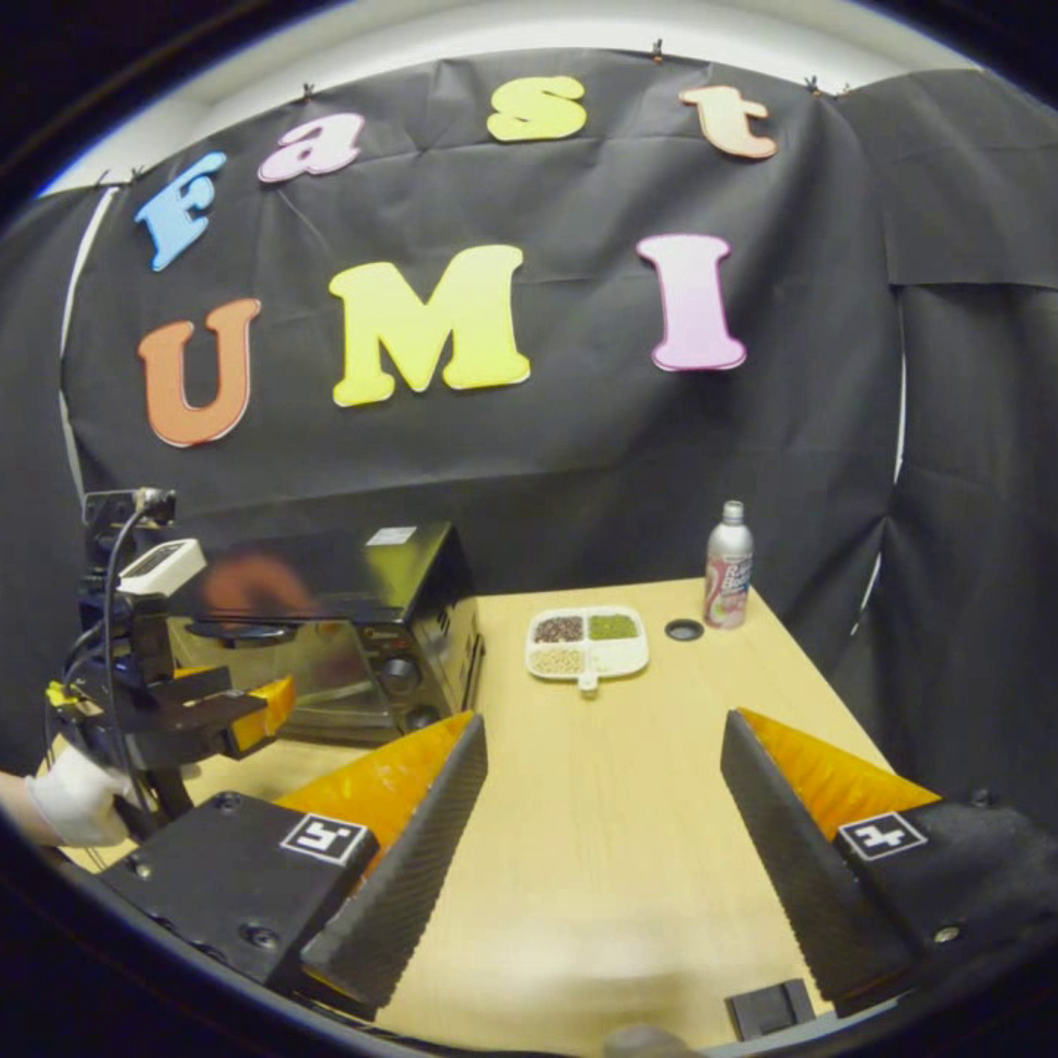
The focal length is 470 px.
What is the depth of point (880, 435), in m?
0.76
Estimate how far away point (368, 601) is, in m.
0.38
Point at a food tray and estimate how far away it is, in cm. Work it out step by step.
Position in the image: (582, 644)
Endpoints: (525, 652), (646, 645)
Size in pixels = √((646 − 525)² + (652 − 645)²) = 121 px
Actual size ≈ 15.7 cm
Distance from the camera = focal length × actual size ÷ size in pixels = 470 × 15.7 ÷ 121 = 61.0 cm
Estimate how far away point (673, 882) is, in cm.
27.4
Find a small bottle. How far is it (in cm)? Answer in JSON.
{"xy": [732, 545], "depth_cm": 58.3}
